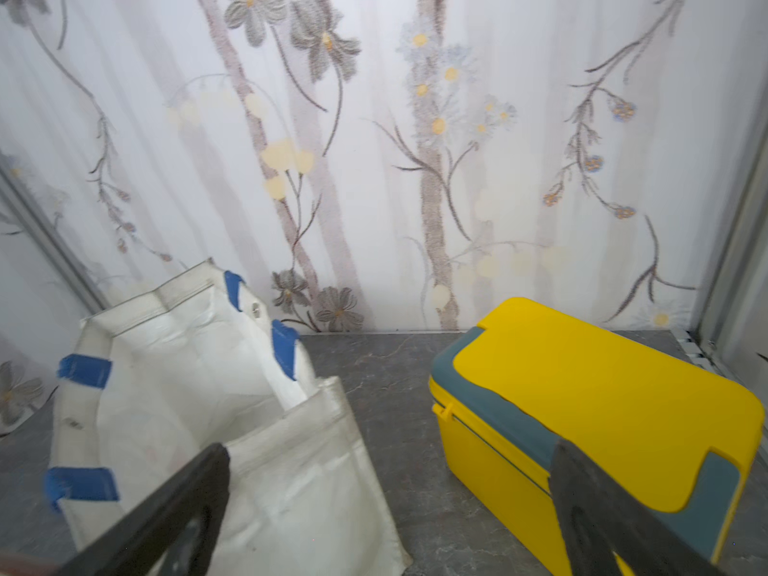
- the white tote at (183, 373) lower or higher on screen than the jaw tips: Higher
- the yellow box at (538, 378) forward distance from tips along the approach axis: 15.6 cm
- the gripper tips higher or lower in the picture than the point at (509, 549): Higher
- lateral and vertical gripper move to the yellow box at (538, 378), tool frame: Right by 13.2 cm / down by 11.1 cm
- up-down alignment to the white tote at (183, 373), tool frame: Down by 19.7 cm
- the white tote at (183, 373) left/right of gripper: Left
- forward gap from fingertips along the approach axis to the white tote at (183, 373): 25.7 cm
